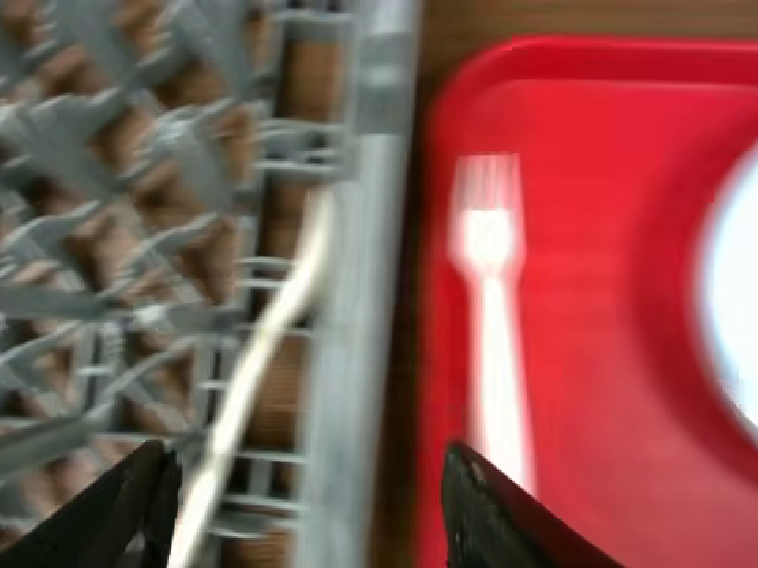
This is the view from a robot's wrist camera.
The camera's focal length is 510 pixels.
Q: Filling the blank in 'the white fork located at (491, 316) is to the ___ of the pale slim utensil located at (262, 347)', which word makes it true, left or right?
A: Right.
Q: Which of the white fork located at (491, 316) or the pale slim utensil located at (262, 347) would a right-to-left scan of the image pass over second?
A: The pale slim utensil.
